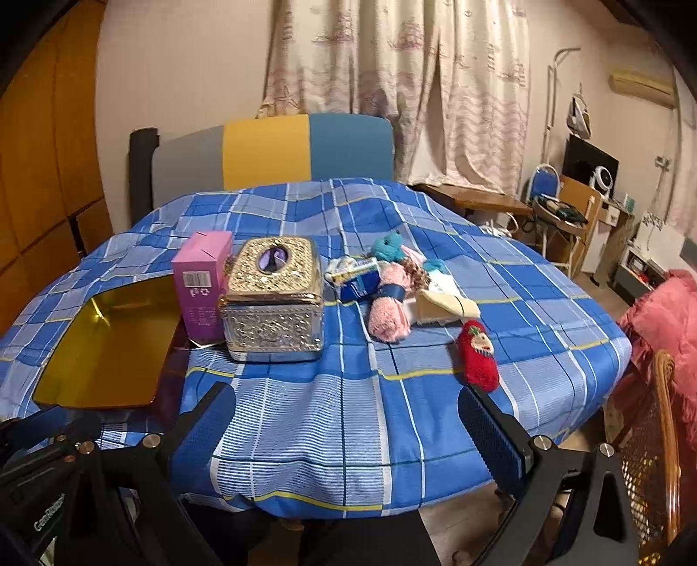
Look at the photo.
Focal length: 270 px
Checking pixel (282,381) against pixel (479,420), the farther from the camera turns out to be pixel (282,381).
The estimated depth of pixel (488,175) from the camera is 126 centimeters.
The depth of pixel (117,279) is 49 centimeters.
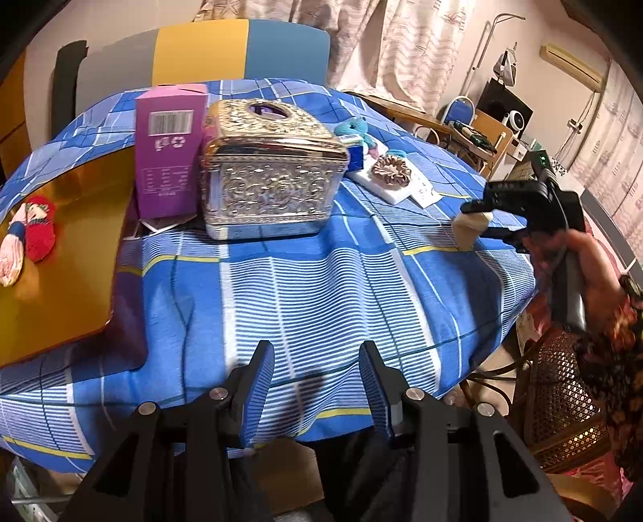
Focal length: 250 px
Checking pixel (245,231) against pixel (444,105), the farther from the camera turns out to be pixel (444,105).
The estimated depth of pixel (247,97) from the camera is 60 centimeters.
The depth of pixel (180,142) is 15 centimeters.
